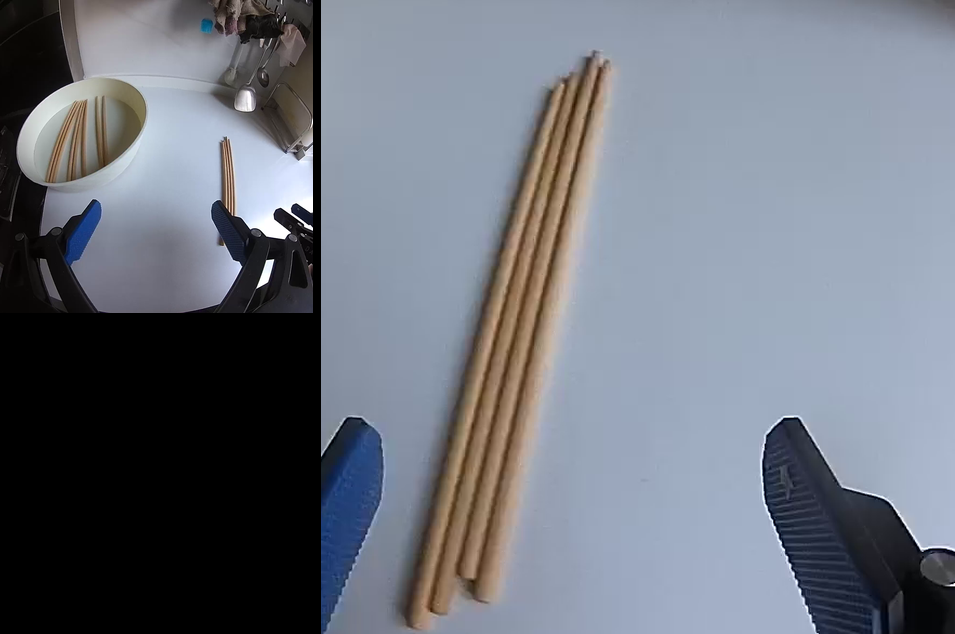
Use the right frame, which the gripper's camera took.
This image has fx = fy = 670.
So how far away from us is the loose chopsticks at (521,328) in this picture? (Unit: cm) 24.2
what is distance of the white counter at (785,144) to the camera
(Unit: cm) 26.9
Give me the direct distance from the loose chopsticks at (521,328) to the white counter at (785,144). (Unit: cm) 13.3
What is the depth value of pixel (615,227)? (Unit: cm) 26.2
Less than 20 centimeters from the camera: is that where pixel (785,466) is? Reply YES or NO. YES
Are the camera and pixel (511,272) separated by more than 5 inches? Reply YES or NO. YES
